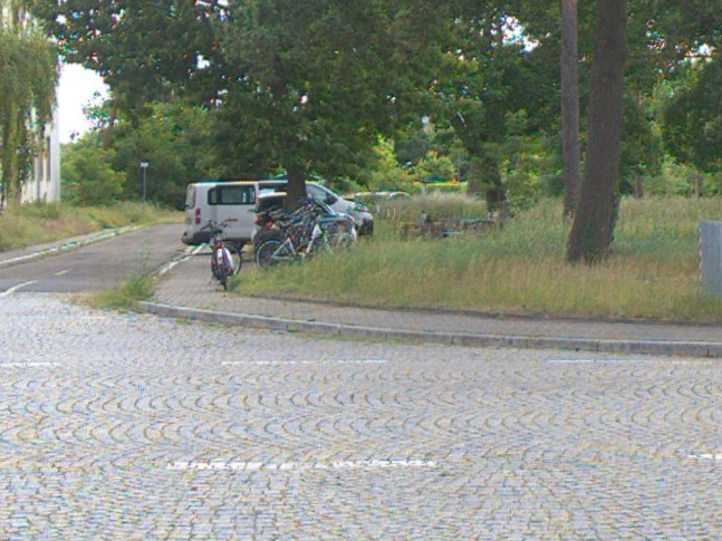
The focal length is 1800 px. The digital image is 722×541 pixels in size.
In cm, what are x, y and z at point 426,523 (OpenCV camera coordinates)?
(31, 113, 851)

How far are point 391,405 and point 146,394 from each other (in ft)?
6.45

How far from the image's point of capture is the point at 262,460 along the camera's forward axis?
10.5 metres

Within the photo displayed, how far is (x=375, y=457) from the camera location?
10.5m

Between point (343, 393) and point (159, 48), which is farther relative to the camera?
point (159, 48)

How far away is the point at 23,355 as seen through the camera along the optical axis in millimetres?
17353

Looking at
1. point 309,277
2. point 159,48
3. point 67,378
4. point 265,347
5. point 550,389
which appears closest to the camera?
point 550,389

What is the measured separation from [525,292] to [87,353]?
6396mm

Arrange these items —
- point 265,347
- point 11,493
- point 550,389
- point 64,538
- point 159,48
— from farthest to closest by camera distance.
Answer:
point 159,48, point 265,347, point 550,389, point 11,493, point 64,538

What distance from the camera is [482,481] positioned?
9567mm

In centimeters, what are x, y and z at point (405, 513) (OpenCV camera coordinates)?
(22, 112, 878)

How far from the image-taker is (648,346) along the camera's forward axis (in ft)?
60.5

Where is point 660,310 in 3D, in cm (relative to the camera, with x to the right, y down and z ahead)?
(339, 44, 2033)

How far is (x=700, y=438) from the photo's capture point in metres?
11.0

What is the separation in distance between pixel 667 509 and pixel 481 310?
13.0 metres

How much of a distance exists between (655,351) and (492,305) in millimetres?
3957

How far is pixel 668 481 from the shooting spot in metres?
9.50

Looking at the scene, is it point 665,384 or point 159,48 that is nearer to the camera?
point 665,384

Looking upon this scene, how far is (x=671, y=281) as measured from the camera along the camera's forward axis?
73.1 ft

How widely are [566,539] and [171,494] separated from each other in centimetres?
229

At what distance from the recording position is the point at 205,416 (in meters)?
12.3

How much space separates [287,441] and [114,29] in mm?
30324

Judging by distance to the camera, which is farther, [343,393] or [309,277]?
[309,277]
